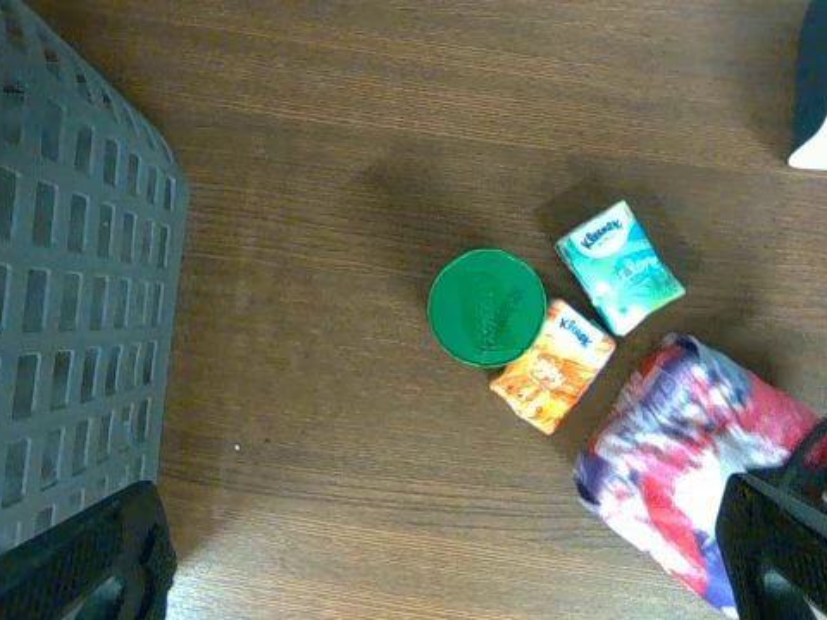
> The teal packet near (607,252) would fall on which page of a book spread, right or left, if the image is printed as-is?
right
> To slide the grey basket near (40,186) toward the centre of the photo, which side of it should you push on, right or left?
left
